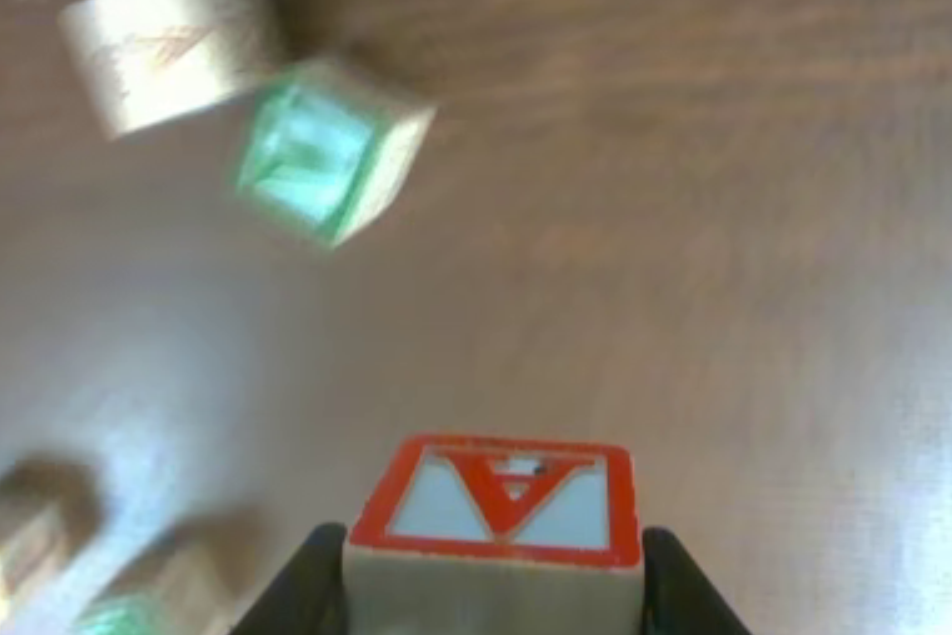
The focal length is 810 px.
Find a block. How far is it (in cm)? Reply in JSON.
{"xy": [490, 546], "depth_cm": 7.9}
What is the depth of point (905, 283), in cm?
18.8
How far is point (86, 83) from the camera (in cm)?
22.7
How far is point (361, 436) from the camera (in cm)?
24.2
